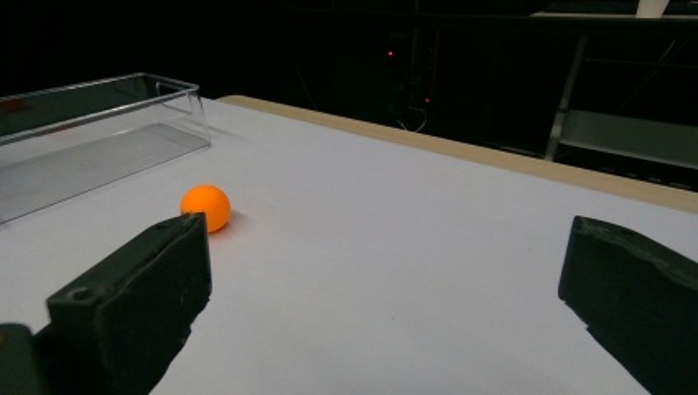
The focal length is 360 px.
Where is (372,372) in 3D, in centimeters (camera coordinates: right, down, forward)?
(1.3, 9.5, 19.3)

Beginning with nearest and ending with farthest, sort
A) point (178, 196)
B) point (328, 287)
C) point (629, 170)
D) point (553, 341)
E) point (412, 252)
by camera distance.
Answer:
point (553, 341) < point (328, 287) < point (412, 252) < point (178, 196) < point (629, 170)

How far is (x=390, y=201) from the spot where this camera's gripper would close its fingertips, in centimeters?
22.7

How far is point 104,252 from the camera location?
0.950ft

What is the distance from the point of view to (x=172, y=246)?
0.070m

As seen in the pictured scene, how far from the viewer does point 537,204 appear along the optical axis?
12.65 inches

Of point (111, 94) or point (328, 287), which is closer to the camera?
point (328, 287)

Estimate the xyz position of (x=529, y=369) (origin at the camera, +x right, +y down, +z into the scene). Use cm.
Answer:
(9.7, 9.2, 19.0)

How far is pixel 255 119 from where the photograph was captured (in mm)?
550

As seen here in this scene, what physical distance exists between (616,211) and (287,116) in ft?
1.547

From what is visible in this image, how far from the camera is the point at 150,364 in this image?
0.063 meters

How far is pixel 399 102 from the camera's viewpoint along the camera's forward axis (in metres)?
1.596

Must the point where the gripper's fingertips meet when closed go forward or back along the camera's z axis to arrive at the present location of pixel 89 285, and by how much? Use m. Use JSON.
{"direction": "back", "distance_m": 0.057}

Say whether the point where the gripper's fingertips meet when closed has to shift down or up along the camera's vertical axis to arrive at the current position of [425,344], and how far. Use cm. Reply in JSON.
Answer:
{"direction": "down", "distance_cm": 7.9}

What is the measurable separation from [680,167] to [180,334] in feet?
5.954

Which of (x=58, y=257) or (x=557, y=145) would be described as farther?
(x=557, y=145)

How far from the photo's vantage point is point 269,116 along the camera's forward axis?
1.829 feet

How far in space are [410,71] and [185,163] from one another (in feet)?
4.641

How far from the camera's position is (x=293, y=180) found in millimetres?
380

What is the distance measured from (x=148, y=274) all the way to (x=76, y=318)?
13mm

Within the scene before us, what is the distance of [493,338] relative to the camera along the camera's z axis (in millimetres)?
207

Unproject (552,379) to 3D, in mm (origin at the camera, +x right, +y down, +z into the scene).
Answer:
(106, 95, 184)

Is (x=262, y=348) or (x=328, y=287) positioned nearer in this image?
(x=262, y=348)

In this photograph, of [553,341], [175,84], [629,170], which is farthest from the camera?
[629,170]

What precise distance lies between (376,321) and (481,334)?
0.062 metres

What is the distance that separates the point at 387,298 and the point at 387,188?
0.143m

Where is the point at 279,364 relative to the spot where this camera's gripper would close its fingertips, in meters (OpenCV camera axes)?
(-0.048, 0.087, 0.087)
